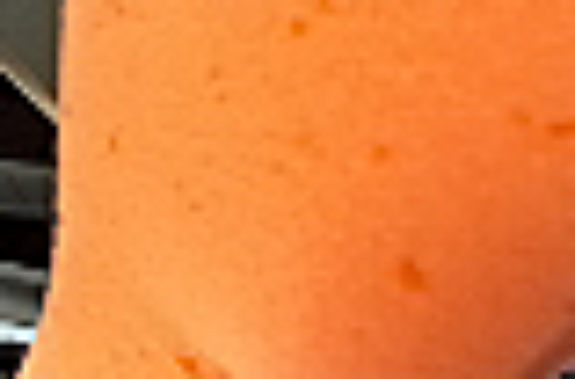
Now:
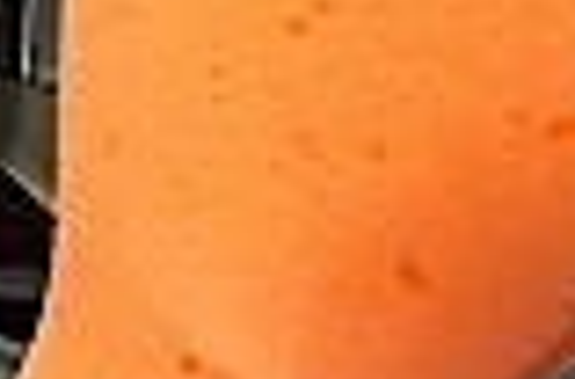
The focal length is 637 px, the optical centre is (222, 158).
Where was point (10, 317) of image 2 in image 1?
[2, 235]
